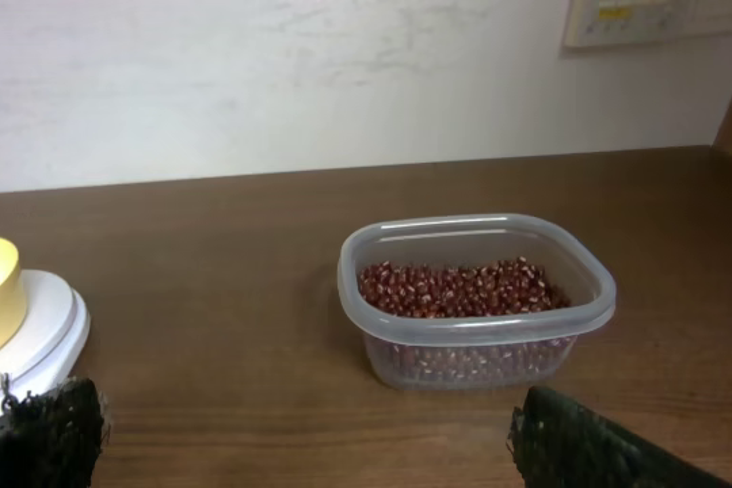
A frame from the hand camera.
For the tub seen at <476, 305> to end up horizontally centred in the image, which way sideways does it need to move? Left
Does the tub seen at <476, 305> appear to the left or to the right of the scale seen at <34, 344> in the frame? Right
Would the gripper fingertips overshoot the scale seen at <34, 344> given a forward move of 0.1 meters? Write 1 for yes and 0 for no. 0
